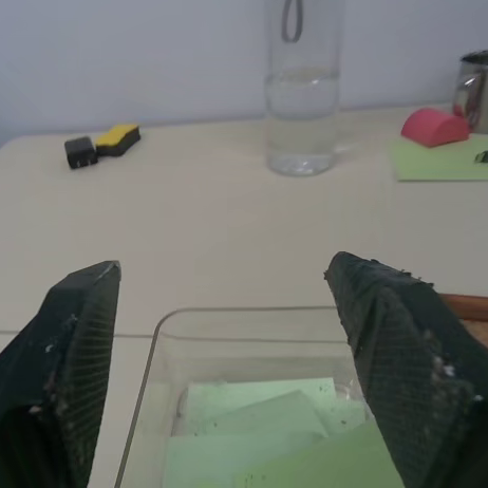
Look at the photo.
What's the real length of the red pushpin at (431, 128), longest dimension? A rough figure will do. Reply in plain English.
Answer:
It's 7 centimetres long.
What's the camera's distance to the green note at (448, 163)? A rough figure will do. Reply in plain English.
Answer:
Close to 42 centimetres.
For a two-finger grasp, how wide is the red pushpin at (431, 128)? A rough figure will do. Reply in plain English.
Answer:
4 centimetres
